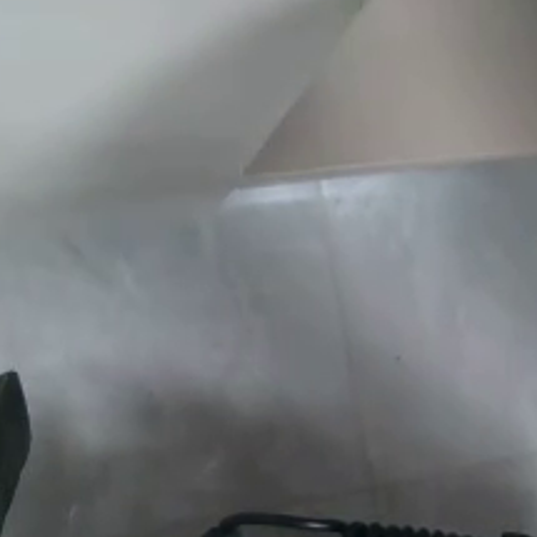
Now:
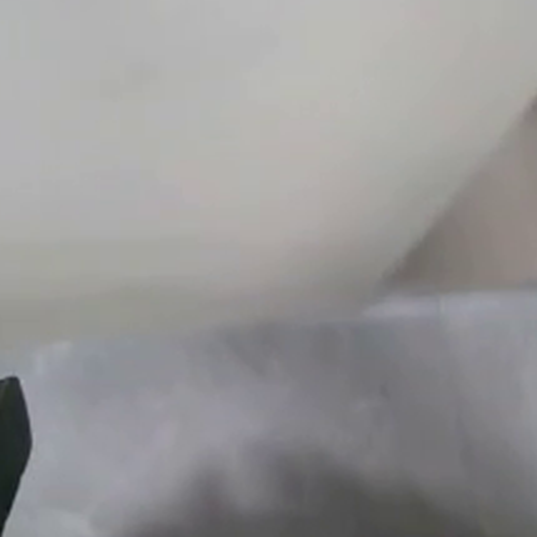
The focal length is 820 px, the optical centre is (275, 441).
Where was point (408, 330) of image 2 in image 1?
[283, 222]
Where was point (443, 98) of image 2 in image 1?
out of view
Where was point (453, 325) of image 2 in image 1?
[336, 215]
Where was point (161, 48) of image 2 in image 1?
out of view
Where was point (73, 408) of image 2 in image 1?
out of view
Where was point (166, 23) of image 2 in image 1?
out of view
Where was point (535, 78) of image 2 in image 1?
out of view
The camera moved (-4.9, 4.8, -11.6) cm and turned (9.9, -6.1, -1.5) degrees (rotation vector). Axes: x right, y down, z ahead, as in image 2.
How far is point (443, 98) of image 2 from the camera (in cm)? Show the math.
Match in image 1: out of view, so can't triangulate
Depth ≈ 39.2 cm
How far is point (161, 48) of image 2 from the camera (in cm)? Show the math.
Match in image 1: out of view, so can't triangulate
Depth ≈ 31.4 cm
